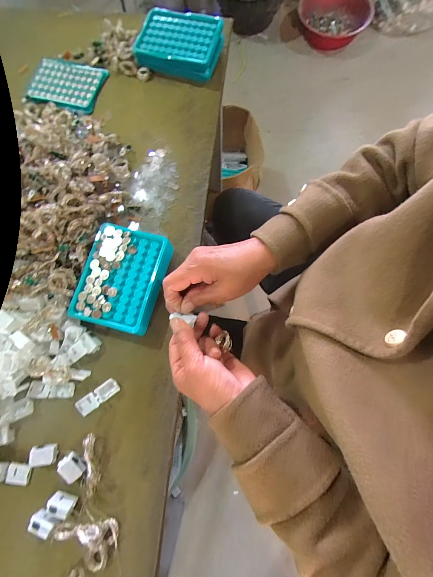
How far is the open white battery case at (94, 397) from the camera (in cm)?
32.9
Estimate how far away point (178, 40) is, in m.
0.43
